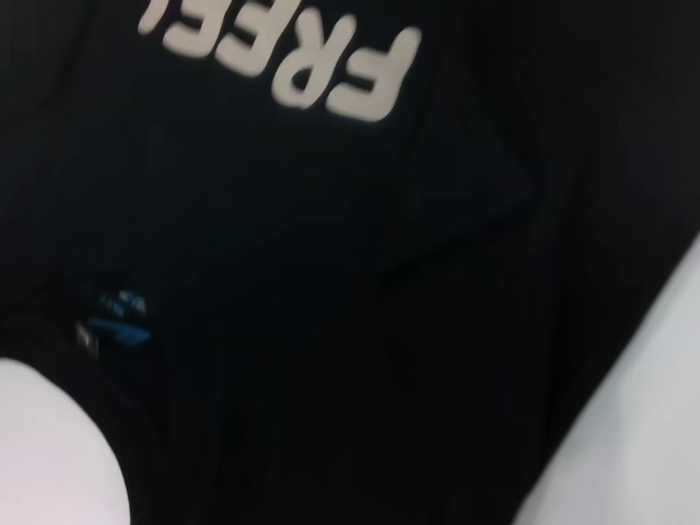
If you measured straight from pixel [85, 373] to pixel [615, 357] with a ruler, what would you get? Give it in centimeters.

Looks like 24.7 cm.

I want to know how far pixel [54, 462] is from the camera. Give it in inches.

Somewhere near 12.7 in.

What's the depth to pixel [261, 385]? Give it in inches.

It's roughly 11.4 in from the lens.

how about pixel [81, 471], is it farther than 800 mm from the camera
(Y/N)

N.

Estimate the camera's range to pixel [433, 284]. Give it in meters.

It's 0.271 m away.

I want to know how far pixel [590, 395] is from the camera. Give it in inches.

Depth: 9.3 in.

